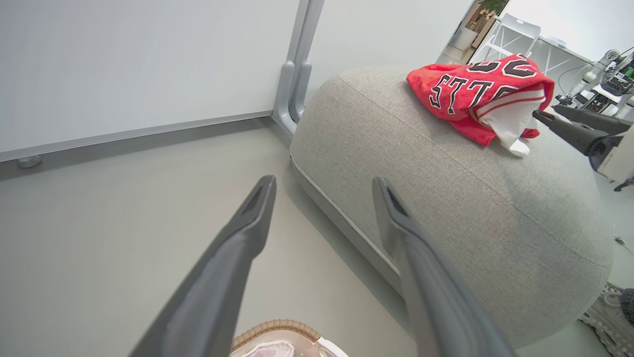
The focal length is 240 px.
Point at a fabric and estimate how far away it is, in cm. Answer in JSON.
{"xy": [485, 95], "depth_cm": 31.6}
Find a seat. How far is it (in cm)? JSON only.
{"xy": [529, 30], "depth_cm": 273.2}
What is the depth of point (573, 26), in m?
2.738
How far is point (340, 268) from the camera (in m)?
0.540
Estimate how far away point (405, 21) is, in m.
0.926
